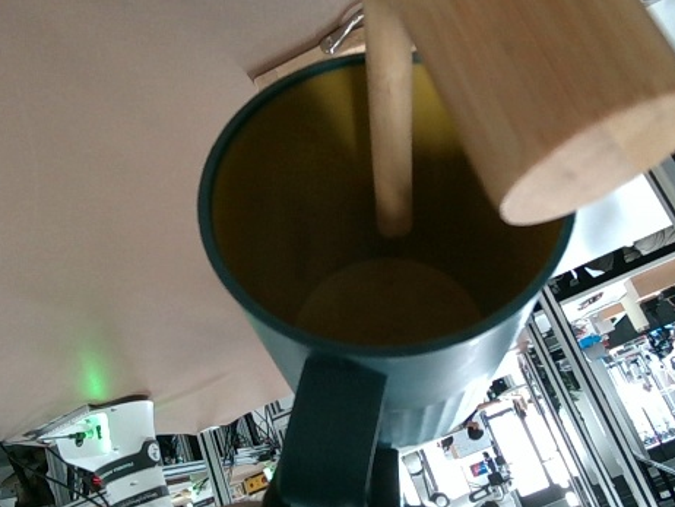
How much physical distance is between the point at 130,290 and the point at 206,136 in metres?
0.297

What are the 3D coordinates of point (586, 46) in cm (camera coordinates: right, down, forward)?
(2.4, -2.0, 5.5)

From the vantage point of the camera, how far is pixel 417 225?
0.585ft

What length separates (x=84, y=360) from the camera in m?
0.886

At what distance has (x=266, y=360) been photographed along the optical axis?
1.296m

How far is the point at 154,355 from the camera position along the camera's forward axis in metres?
0.981

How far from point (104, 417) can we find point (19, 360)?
362 millimetres

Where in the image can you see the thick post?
[531,48]

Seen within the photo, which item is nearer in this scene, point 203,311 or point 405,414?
point 405,414

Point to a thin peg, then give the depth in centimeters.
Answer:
(392, 122), 11.8 centimeters

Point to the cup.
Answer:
(240, 266)

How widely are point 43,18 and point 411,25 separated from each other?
1.185ft

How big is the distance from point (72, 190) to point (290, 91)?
43.5cm

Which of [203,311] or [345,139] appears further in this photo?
[203,311]

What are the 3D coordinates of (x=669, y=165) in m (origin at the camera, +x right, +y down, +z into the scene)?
(0.292, -0.077, 0.481)

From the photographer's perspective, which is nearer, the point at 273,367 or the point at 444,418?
the point at 444,418

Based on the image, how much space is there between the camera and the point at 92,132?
459mm

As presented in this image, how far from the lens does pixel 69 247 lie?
23.27 inches

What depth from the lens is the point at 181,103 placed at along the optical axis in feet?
1.524

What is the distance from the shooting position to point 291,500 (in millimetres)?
101
